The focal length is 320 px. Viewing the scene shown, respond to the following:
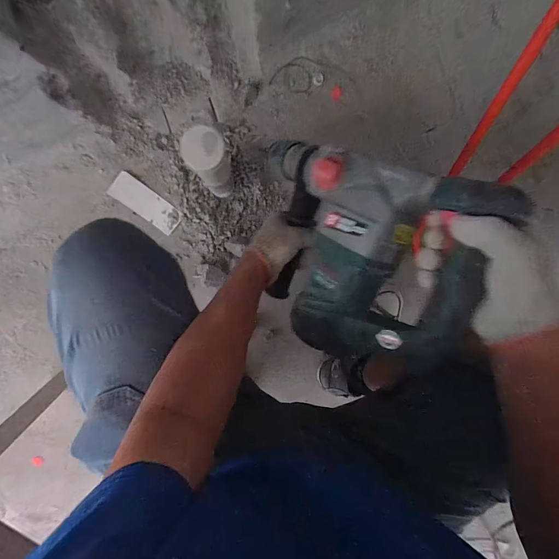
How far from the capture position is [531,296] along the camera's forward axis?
0.261 m

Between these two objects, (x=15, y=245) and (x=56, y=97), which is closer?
(x=56, y=97)

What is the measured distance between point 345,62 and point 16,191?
0.674 meters

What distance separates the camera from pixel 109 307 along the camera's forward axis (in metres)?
0.342

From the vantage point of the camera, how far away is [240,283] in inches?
15.85

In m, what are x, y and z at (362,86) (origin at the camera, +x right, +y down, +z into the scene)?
(0.175, -0.408, 0.676)

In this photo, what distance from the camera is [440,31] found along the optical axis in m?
0.588

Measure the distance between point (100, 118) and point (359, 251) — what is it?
528 mm

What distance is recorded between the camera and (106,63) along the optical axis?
0.476m

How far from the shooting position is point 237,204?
675 mm

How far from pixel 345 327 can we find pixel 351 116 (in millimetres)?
493

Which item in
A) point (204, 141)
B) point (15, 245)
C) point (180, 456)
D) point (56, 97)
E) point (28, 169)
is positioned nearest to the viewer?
point (180, 456)

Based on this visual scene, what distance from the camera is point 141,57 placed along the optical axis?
522mm

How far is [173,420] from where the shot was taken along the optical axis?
294mm

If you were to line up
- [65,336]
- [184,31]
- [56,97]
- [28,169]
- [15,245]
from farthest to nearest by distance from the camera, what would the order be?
[15,245] → [28,169] → [184,31] → [56,97] → [65,336]

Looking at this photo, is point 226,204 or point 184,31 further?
point 226,204

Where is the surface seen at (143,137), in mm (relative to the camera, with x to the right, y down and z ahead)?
(-263, -275, 619)

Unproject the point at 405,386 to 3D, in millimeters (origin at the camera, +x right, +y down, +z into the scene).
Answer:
(143, 122, 364)

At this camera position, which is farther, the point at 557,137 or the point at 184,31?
the point at 184,31

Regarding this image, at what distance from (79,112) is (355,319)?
52.6 cm

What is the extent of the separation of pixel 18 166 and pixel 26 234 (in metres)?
0.146

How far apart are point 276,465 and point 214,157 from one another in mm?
377

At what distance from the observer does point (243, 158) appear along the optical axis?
0.650 metres
